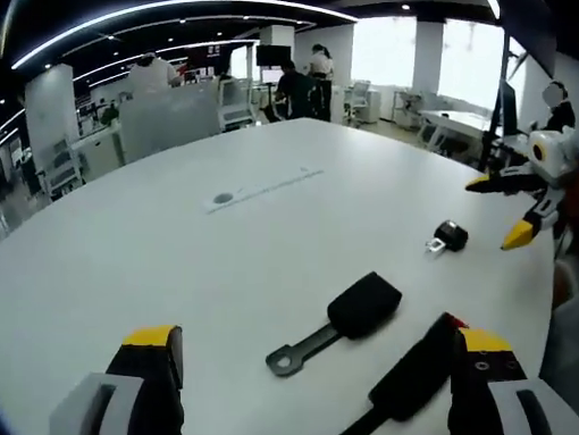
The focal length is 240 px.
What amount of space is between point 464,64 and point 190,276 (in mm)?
4814

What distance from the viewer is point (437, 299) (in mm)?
252

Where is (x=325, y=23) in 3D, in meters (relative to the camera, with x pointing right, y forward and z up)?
(0.739, 4.509, 4.830)

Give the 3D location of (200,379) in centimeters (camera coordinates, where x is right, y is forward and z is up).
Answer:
(-9.6, 19.3, -16.4)

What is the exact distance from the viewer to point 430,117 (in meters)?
1.703

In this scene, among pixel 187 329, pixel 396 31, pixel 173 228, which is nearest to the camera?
pixel 187 329

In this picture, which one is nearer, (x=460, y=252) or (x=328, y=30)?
(x=460, y=252)

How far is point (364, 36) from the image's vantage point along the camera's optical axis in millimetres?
4012

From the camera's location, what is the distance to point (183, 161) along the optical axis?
2.306ft

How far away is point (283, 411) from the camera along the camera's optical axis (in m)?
0.168

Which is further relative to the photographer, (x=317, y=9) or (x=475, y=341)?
(x=317, y=9)

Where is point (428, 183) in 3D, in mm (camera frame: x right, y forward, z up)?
(341, 520, 84)

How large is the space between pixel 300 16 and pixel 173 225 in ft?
20.497

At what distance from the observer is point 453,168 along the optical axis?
603 millimetres

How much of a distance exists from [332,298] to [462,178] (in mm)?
549

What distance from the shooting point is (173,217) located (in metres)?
0.439

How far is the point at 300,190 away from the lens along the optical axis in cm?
50.2

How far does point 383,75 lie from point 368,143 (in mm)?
4550

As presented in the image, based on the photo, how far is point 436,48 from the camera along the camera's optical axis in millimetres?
2975

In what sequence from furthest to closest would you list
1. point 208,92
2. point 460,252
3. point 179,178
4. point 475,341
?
point 208,92 → point 179,178 → point 460,252 → point 475,341

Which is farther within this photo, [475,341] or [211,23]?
[211,23]

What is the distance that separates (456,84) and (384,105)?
1635 mm

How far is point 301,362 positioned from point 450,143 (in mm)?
2545
